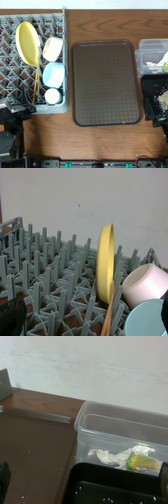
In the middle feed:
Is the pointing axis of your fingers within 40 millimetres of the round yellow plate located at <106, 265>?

No

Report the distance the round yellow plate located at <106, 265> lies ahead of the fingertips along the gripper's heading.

Approx. 16.2 centimetres

